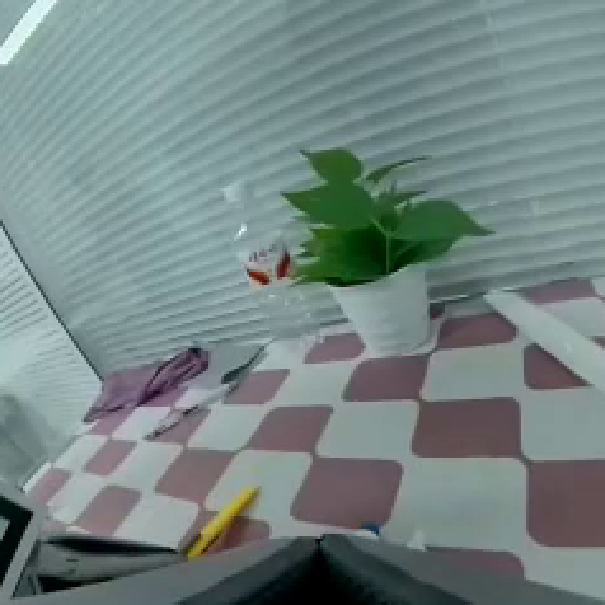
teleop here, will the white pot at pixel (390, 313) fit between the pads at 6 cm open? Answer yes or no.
no
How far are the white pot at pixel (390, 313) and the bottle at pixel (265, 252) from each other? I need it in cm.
16.2 cm
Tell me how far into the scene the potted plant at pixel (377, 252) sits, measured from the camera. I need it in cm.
37.1 cm
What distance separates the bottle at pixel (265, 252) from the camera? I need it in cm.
43.4 cm
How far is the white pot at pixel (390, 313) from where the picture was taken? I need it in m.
0.386 m
